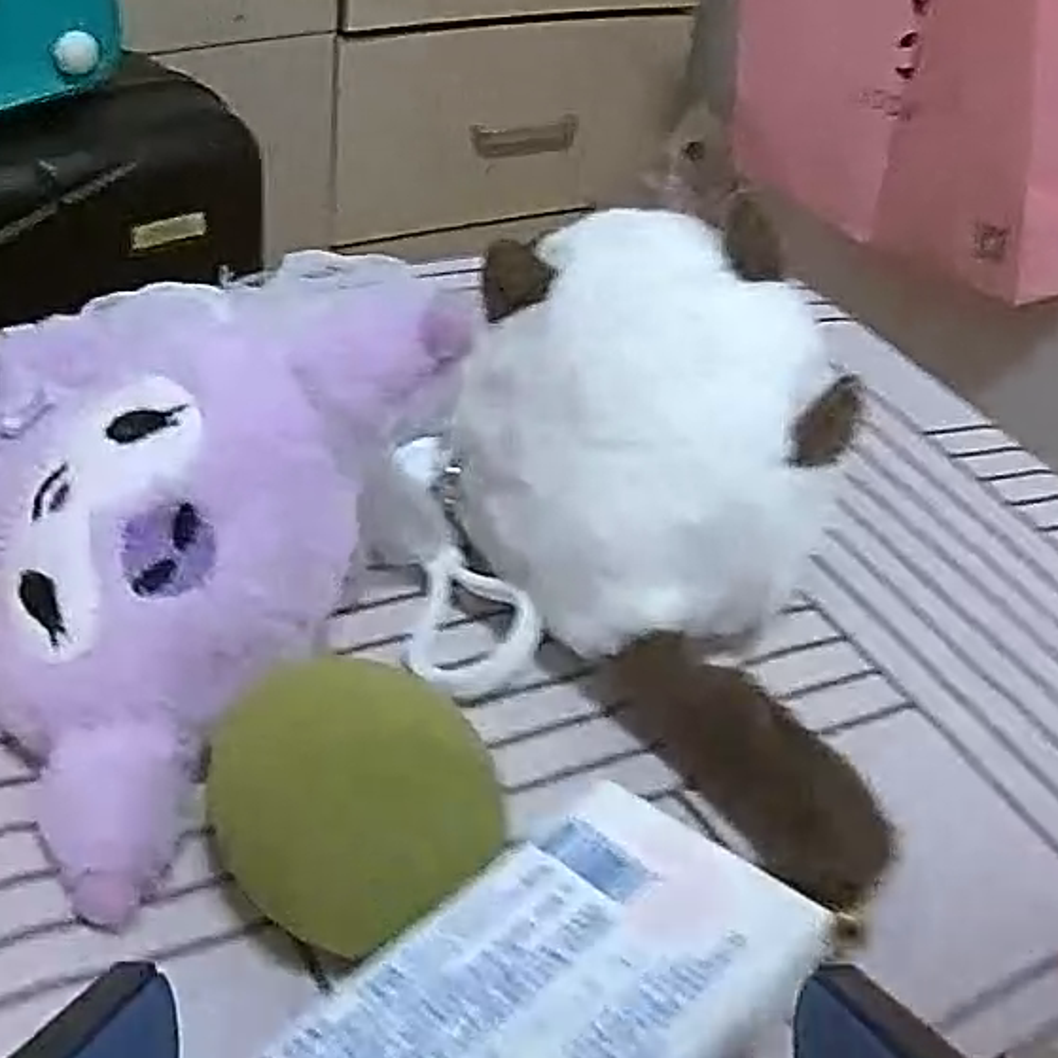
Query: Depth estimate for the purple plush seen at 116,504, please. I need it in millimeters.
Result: 214
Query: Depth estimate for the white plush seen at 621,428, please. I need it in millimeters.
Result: 234
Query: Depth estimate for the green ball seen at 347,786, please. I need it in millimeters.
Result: 191
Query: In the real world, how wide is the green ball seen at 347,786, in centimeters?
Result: 3.9
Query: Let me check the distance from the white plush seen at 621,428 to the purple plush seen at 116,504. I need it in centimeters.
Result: 8.4
